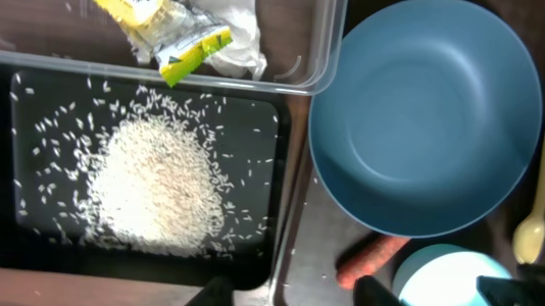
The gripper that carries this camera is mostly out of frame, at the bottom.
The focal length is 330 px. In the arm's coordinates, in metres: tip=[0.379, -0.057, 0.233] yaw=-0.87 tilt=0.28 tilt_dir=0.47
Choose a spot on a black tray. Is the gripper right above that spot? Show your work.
Black tray: pixel (12, 247)
Going straight down, the gripper lands at: (273, 165)
Error right in the image ~ -0.255 m
Error up in the image ~ -0.081 m
Image right, in the arm's axes = (cos(yaw), sin(yaw)) = (cos(-0.87), sin(-0.87)) = (0.645, -0.764)
Image up, in the arm's axes = (-sin(yaw), cos(yaw)) = (0.764, 0.645)
Move = error right * image right + error up * image up = -0.255 * (0.645, -0.764) + (-0.081) * (0.764, 0.645) = (-0.226, 0.143) m
Goal = tip + move = (0.379, -0.057) + (-0.226, 0.143) = (0.153, 0.086) m
Length of the move = sqrt((-0.226)**2 + 0.143**2) = 0.267 m
Lined up (within 0.02 m)? 0.267 >= 0.02, so no
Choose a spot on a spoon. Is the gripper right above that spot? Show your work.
Spoon: pixel (531, 230)
Going straight down, the gripper lands at: (273, 165)
Error right in the image ~ 0.270 m
Error up in the image ~ -0.065 m
Image right, in the arm's axes = (cos(yaw), sin(yaw)) = (cos(-0.87), sin(-0.87)) = (0.645, -0.764)
Image up, in the arm's axes = (-sin(yaw), cos(yaw)) = (0.764, 0.645)
Move = error right * image right + error up * image up = 0.270 * (0.645, -0.764) + (-0.065) * (0.764, 0.645) = (0.124, -0.248) m
Goal = tip + move = (0.379, -0.057) + (0.124, -0.248) = (0.503, -0.305) m
Length of the move = sqrt(0.124**2 + (-0.248)**2) = 0.277 m
Lined up (within 0.02 m)? 0.277 >= 0.02, so no
